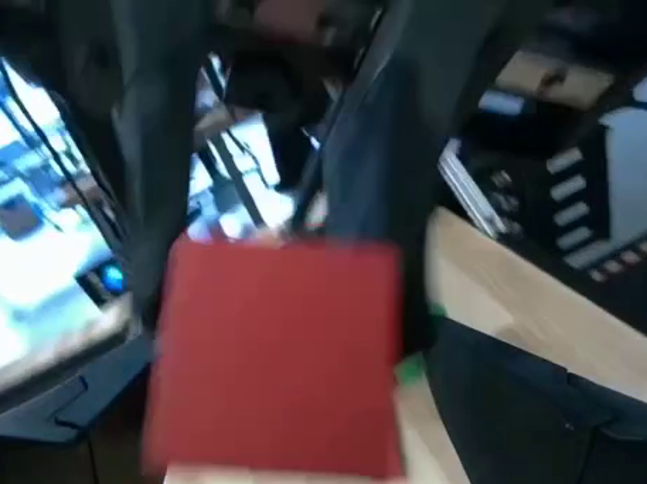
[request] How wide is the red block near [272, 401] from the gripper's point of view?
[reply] 3.0 cm
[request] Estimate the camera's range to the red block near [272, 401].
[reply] Depth: 5.8 cm.
